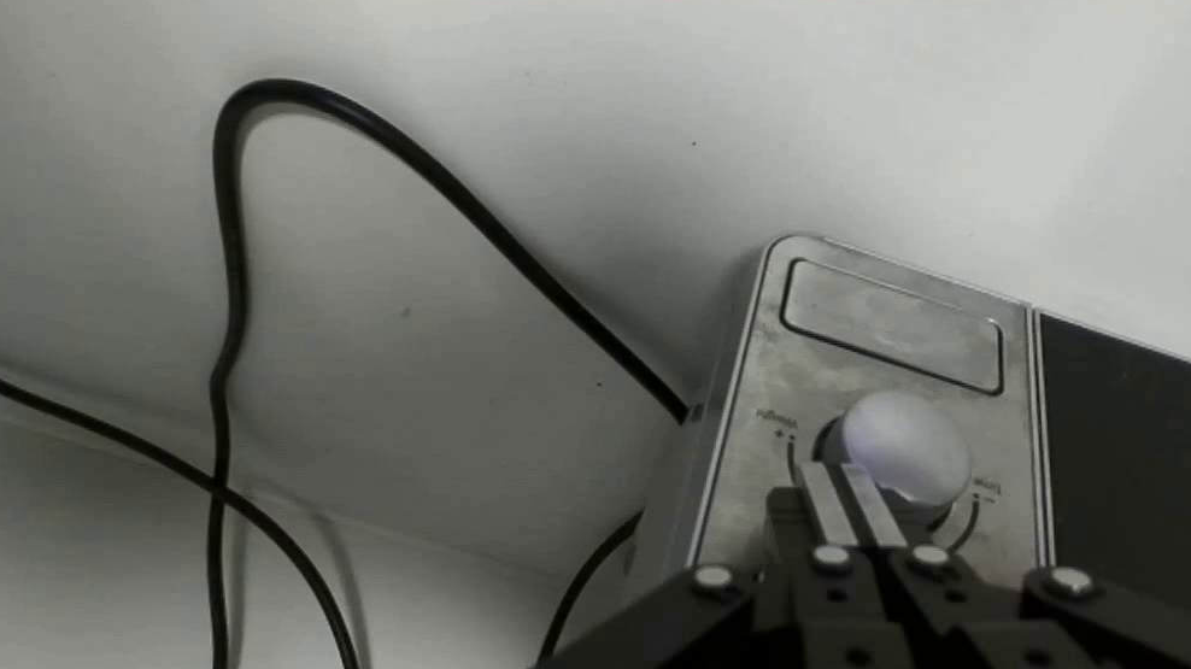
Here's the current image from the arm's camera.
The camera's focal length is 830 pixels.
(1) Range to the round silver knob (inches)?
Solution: about 7.0 inches
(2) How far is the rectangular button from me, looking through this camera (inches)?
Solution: about 8.5 inches
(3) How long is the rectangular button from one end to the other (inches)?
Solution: about 2.4 inches
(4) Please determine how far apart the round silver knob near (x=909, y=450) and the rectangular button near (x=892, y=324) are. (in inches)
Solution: about 1.9 inches
